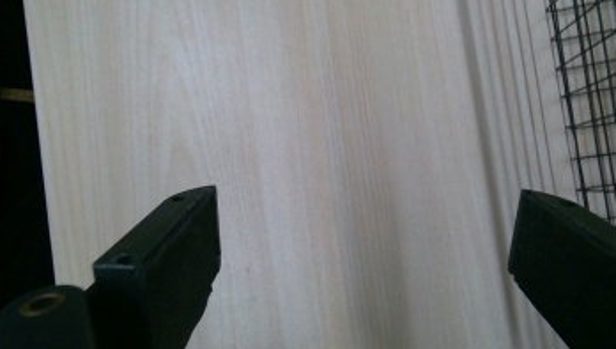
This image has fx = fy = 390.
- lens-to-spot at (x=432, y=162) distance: 7 inches
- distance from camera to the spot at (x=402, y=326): 7 inches
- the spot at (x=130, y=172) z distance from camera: 7 inches
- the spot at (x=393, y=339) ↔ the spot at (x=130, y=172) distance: 6 inches
